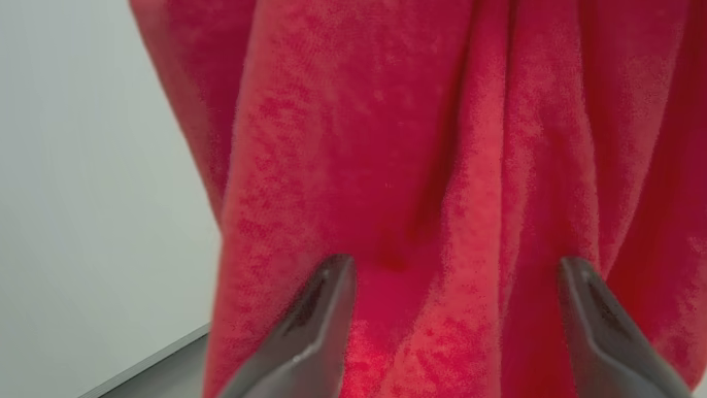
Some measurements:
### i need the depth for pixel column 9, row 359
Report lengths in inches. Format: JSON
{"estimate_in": 25.0}

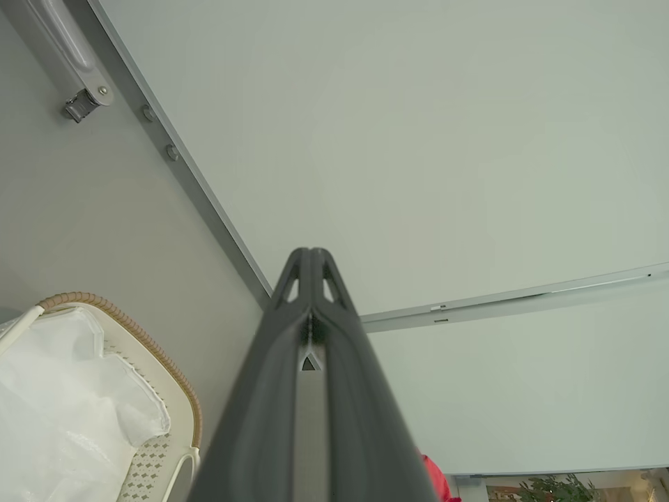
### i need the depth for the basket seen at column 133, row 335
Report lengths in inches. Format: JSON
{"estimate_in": 17.1}

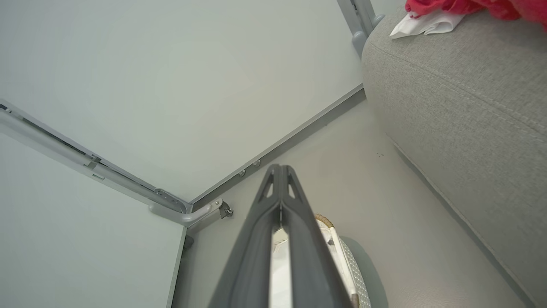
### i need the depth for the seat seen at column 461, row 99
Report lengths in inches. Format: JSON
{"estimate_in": 8.5}

